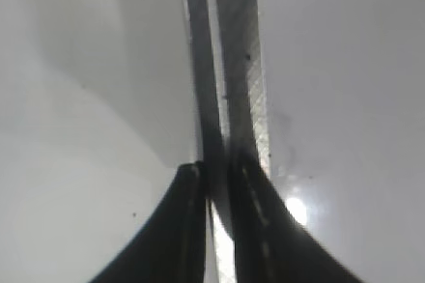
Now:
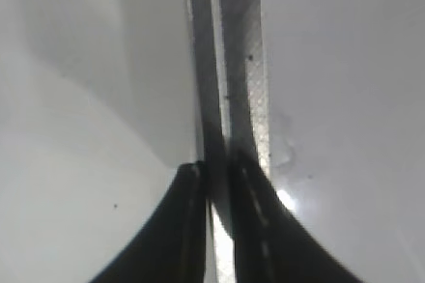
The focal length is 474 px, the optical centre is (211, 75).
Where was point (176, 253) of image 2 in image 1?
on the gripper
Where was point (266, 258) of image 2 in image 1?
on the gripper
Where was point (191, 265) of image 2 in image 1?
on the gripper
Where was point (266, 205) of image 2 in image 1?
on the gripper
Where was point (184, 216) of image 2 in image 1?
on the gripper
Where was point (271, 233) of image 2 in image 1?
on the gripper
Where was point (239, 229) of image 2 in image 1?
on the gripper
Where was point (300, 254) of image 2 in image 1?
on the gripper
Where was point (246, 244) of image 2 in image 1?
on the gripper
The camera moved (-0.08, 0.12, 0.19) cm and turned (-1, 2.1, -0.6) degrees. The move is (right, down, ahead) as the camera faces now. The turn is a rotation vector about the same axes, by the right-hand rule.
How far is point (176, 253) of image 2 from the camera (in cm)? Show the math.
Match in image 1: it moves with the camera, so can't triangulate
Depth by eye: about 7.8 cm
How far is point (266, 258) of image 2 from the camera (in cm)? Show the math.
Match in image 1: it moves with the camera, so can't triangulate
Depth by eye: about 7.7 cm
